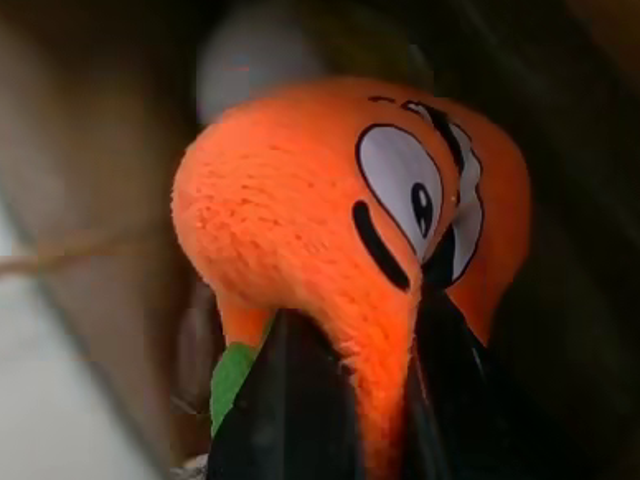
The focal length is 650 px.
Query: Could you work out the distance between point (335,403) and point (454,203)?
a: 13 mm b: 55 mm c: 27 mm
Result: b
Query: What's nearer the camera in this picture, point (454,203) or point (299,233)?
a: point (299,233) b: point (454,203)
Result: a
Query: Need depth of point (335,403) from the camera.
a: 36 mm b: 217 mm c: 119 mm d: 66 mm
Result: d
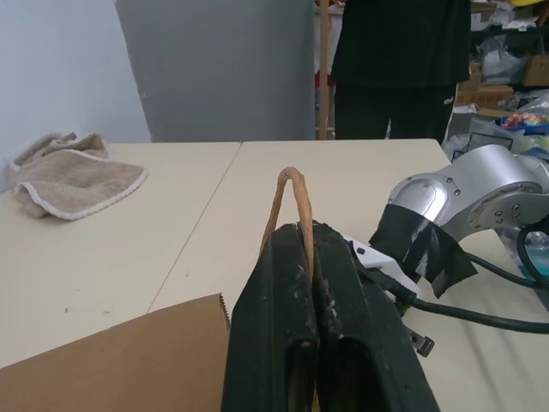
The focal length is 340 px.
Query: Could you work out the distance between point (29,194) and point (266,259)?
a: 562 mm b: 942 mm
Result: a
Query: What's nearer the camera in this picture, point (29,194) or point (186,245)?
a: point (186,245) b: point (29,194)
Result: a
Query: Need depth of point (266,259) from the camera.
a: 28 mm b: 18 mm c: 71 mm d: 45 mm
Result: c
